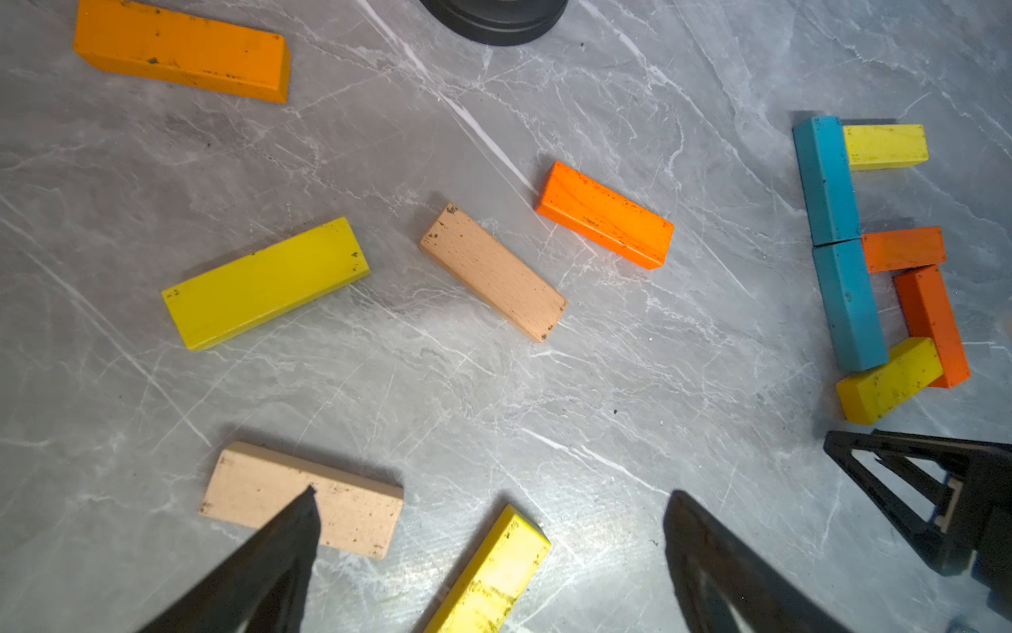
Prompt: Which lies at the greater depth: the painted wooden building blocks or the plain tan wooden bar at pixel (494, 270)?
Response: painted wooden building blocks

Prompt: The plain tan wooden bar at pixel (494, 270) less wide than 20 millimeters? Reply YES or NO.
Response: NO

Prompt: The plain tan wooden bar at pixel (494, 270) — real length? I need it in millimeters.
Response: 88

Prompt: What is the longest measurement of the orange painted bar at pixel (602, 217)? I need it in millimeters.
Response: 90

